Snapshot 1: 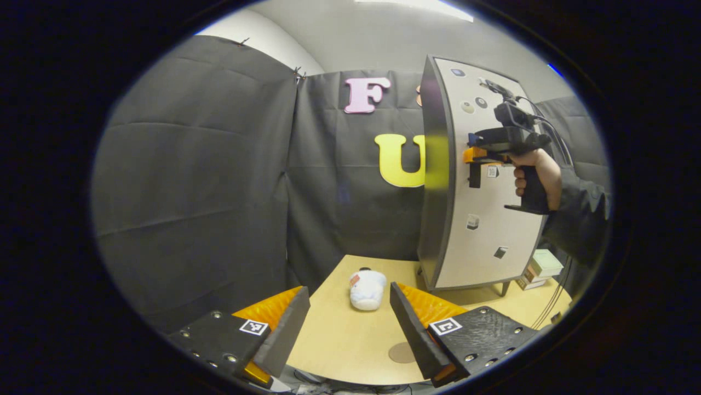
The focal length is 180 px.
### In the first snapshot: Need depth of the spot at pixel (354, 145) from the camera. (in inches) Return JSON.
{"result_in": 27.3}

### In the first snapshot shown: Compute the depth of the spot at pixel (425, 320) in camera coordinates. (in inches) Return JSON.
{"result_in": 2.8}

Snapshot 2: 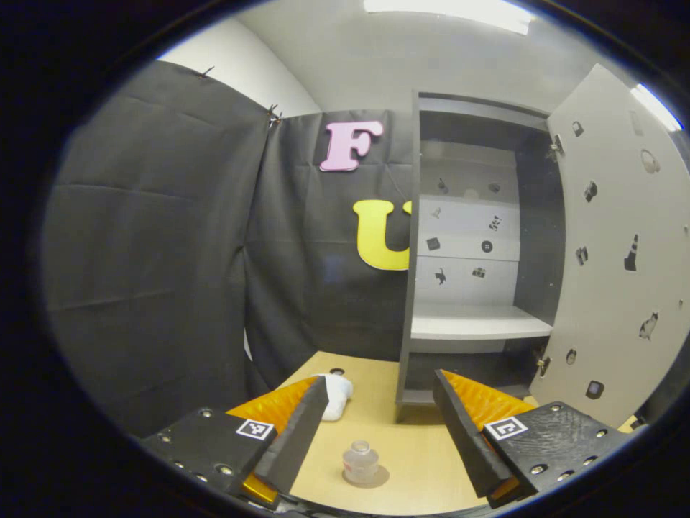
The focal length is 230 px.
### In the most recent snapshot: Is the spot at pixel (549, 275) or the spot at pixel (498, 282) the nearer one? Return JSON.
{"result": "spot at pixel (549, 275)"}

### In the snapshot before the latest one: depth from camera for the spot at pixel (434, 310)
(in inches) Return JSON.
{"result_in": 3.1}

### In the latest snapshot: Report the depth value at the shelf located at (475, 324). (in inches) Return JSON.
{"result_in": 5.7}

